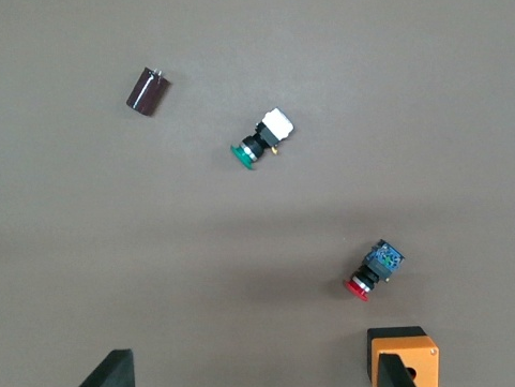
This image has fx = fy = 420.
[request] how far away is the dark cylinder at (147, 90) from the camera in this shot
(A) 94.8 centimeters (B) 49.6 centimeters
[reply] (B) 49.6 centimeters
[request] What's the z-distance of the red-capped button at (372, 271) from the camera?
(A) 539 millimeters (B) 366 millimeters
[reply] (A) 539 millimeters
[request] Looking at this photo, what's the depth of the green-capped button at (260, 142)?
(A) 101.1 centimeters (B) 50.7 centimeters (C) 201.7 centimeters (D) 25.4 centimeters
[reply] (B) 50.7 centimeters
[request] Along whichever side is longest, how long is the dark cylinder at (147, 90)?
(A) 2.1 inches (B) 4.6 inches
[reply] (A) 2.1 inches
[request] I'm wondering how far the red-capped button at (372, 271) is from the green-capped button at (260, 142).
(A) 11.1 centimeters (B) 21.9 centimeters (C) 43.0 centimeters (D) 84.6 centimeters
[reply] (B) 21.9 centimeters
